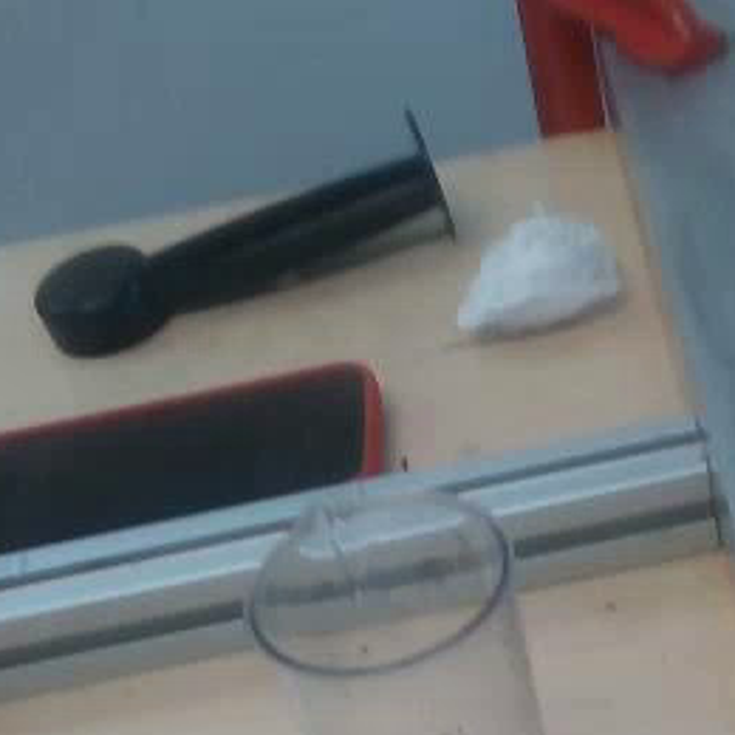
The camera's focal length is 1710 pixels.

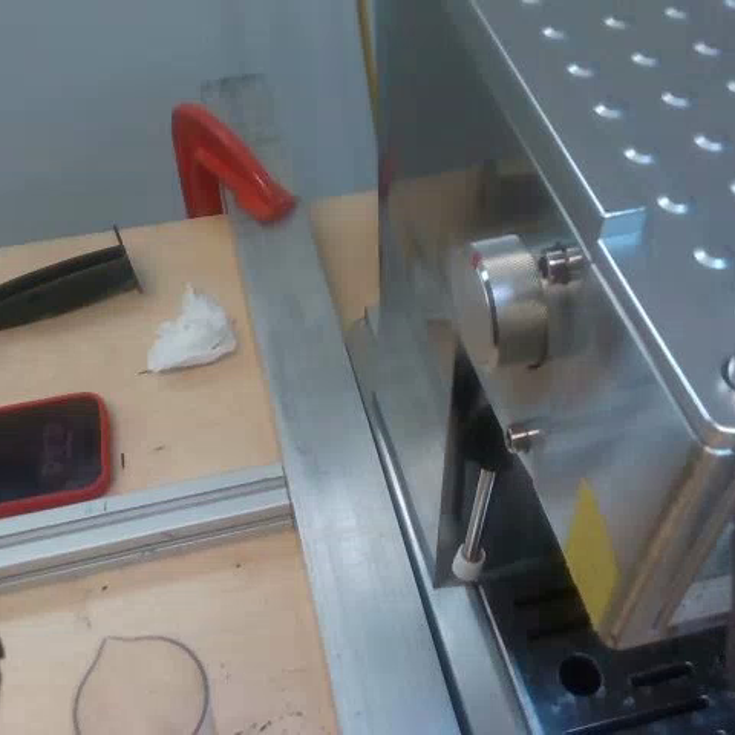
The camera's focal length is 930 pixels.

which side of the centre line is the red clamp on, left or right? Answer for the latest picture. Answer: Left.
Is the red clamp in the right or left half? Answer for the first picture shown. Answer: Right.
